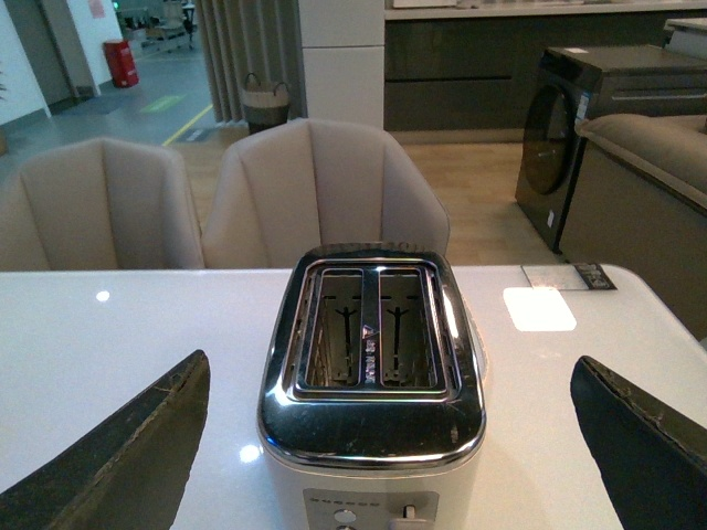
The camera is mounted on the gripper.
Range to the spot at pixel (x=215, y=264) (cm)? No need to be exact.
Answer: Roughly 80 centimeters.
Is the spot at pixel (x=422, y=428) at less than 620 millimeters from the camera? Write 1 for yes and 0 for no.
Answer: 1
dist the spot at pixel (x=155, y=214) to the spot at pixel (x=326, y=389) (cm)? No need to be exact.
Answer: Roughly 69 centimeters.
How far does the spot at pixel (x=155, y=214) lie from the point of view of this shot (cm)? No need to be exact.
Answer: Roughly 85 centimeters.
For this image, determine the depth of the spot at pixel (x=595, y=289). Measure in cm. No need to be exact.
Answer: Roughly 69 centimeters.
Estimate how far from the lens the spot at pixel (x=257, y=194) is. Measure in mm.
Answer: Roughly 881 millimeters.
